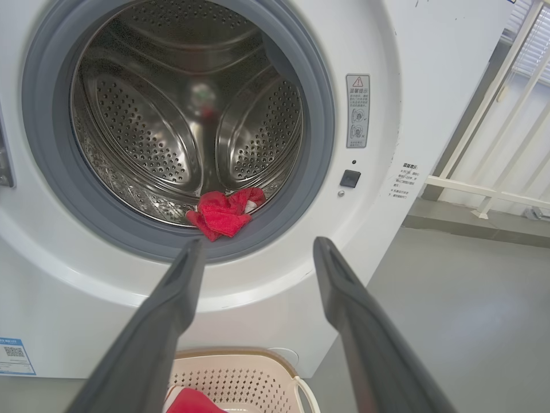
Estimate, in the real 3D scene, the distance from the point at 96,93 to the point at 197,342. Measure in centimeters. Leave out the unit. 54.3
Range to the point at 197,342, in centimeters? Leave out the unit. 44.0
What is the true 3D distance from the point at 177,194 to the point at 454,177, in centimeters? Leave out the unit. 161.0
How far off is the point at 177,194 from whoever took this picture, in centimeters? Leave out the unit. 70.3
